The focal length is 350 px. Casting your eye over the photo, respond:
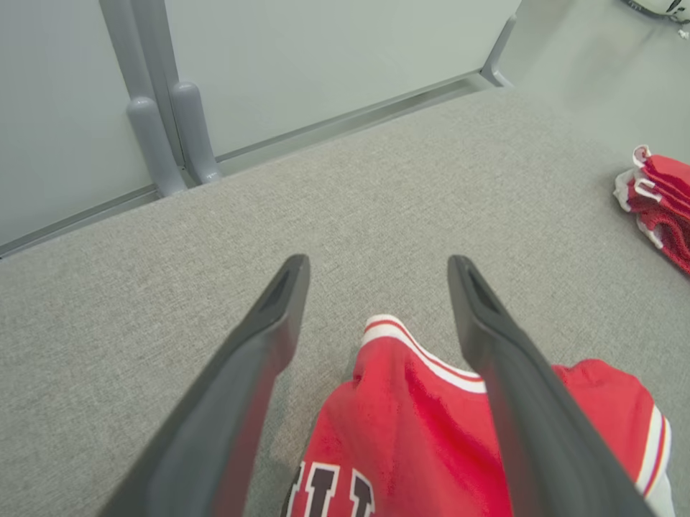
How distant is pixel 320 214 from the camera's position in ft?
0.777

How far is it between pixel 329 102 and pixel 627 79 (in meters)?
1.895

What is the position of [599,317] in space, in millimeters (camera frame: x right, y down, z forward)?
(193, 45, 253)

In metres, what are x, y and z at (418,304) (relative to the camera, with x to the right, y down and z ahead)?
(0.048, 0.030, 0.226)

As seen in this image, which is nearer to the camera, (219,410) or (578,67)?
(219,410)

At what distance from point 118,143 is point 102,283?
372 millimetres

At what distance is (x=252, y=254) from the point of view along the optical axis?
8.30 inches

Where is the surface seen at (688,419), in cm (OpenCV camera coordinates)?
(24.3, 11.5, 22.8)

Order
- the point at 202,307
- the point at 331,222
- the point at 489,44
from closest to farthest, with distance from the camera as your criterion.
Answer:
the point at 202,307
the point at 331,222
the point at 489,44

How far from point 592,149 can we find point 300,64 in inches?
17.81

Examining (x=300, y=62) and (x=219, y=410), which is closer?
(x=219, y=410)

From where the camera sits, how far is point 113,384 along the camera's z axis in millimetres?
167

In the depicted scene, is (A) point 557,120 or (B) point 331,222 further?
(A) point 557,120

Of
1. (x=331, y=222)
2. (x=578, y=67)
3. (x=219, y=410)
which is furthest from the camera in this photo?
(x=578, y=67)

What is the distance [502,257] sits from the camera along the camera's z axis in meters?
0.264

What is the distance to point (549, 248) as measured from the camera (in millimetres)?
280

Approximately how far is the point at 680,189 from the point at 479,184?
0.627 feet

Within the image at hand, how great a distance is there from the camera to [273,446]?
161mm

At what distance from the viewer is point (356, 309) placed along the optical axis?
0.208 meters

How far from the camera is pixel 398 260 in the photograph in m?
0.241

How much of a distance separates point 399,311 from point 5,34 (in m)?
0.441

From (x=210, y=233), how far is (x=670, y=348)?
34.7 centimetres

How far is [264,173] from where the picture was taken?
244 mm
